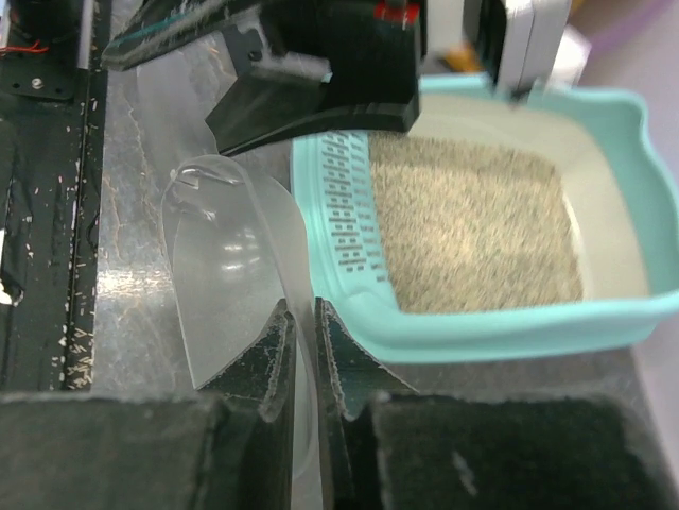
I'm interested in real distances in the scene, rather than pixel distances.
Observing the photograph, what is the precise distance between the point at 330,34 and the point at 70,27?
44.1 centimetres

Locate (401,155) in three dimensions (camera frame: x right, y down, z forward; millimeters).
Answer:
(84, -135, 629)

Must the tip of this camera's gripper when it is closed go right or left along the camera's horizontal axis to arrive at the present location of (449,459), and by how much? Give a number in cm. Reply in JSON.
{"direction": "right", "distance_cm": 1.9}

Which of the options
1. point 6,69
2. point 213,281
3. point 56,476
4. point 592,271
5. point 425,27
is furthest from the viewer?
point 592,271

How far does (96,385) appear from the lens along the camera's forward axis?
410 mm

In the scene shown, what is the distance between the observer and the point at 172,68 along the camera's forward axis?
555mm

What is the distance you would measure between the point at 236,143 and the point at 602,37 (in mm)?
746

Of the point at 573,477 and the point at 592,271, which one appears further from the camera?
the point at 592,271

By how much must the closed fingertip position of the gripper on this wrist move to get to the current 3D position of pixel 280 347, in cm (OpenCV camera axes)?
(-0.2, 0.3, -4.7)

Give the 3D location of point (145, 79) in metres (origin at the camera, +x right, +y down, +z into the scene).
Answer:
(-0.234, -0.212, 0.537)

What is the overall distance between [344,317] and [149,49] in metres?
0.28

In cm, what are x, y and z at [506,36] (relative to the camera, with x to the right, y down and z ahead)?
(6.3, -8.3, 17.7)

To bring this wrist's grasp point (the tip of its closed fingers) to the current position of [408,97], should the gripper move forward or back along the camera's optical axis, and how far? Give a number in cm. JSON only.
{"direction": "forward", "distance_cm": 8.5}

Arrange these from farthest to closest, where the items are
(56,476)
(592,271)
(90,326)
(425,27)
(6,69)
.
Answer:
(592,271), (6,69), (90,326), (425,27), (56,476)

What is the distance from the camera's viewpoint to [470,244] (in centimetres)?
62.1

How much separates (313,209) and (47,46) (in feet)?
1.19

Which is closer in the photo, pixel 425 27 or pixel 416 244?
pixel 425 27

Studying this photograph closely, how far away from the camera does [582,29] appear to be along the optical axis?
773 millimetres

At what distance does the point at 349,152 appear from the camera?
1.564 feet

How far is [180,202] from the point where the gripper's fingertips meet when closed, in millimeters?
71

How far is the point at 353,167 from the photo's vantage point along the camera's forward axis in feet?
1.56

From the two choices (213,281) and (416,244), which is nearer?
(213,281)

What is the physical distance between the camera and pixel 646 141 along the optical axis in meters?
0.58

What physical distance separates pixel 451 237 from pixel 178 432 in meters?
0.60

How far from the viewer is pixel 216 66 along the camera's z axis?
58.1cm

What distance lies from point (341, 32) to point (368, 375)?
0.19 m

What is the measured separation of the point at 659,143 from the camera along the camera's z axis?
663mm
